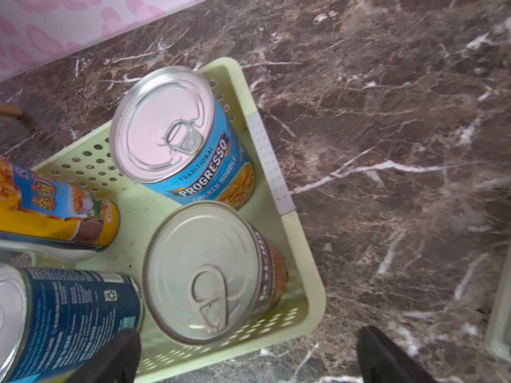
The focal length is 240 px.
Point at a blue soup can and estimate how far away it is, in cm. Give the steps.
Location: (36, 318)
Edge pixels: (18, 267), (55, 376)
Size in the image = √((55 − 18)² + (376 − 267)²) = 115 px
True size ≈ 8.3 cm
Distance = focal length × true size ÷ size in the image = 240 × 8.3 ÷ 115 = 17.3 cm
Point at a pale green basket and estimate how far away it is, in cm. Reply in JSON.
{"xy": [83, 165], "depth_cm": 26.0}
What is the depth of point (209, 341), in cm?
12.3
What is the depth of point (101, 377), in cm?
7.4
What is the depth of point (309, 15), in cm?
29.2
